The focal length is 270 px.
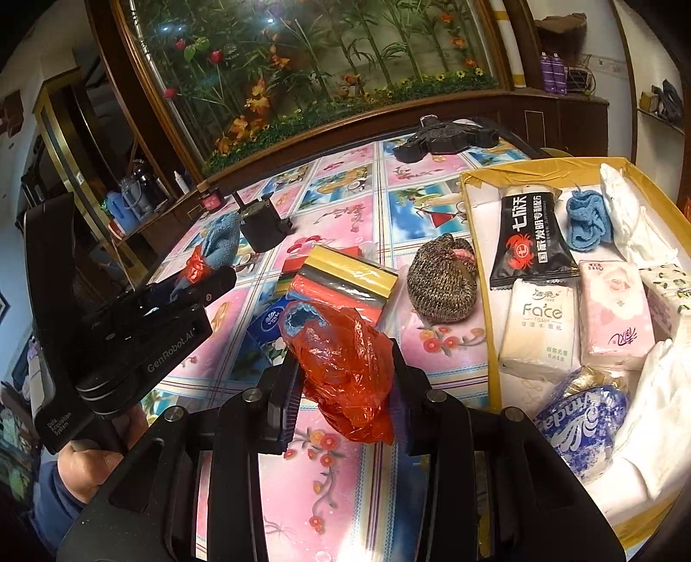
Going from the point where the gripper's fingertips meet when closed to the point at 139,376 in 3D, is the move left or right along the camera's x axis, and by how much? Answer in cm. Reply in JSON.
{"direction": "left", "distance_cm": 9.1}

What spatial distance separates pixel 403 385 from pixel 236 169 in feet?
4.864

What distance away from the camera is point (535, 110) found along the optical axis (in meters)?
0.810

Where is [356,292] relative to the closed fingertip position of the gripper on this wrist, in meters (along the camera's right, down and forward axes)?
(0.010, -0.029, 0.072)

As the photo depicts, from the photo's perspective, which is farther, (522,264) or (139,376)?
(522,264)

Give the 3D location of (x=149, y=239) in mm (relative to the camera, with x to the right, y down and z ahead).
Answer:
(-1329, -296, 1471)

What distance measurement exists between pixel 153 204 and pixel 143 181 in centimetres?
19.6

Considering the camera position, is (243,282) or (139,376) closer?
(139,376)

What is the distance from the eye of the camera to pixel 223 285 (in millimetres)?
180

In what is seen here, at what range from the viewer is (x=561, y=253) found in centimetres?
14.0

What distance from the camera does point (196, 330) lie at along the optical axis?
0.395 feet

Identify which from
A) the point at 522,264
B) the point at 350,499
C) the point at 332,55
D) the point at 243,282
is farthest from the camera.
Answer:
the point at 332,55

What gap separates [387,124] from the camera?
1067 millimetres

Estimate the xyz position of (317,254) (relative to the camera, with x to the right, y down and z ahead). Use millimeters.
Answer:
(-21, -24, 225)

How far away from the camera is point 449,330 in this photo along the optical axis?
17.6cm

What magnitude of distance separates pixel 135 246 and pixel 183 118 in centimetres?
109.0

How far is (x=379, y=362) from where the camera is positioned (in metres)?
0.092

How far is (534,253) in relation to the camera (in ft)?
0.512

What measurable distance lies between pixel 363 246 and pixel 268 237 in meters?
0.139

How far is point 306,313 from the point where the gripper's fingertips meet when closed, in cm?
4.3

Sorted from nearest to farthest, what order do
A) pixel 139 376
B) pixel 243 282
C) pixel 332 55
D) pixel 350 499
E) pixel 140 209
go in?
pixel 139 376 < pixel 350 499 < pixel 243 282 < pixel 332 55 < pixel 140 209

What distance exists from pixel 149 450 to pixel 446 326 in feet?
0.603

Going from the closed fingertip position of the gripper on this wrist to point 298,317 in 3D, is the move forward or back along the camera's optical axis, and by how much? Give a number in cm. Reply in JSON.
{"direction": "back", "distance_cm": 3.1}

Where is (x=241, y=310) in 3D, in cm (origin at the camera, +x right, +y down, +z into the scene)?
(-11.1, 3.0, 27.9)

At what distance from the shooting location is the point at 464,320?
176 millimetres

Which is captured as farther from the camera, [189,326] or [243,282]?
[243,282]

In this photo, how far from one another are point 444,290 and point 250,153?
1424 mm
